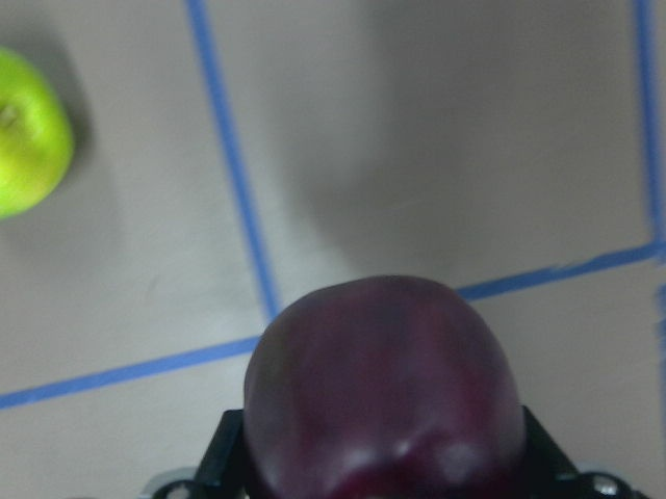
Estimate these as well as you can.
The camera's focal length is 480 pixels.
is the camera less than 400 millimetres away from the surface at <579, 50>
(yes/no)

yes

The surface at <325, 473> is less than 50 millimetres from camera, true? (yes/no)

no

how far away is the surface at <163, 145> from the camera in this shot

288 millimetres

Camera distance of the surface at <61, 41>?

276 millimetres

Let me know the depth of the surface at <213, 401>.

321 millimetres

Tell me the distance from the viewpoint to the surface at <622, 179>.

291 millimetres

